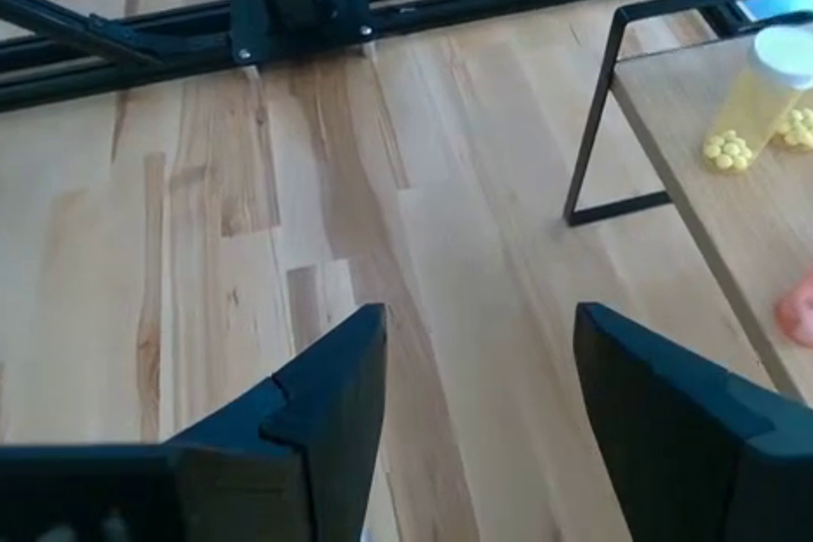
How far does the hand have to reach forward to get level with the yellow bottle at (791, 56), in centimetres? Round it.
12
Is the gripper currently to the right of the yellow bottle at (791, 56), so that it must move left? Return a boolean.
False
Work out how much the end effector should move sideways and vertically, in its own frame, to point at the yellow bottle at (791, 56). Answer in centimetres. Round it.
12 right; 4 up
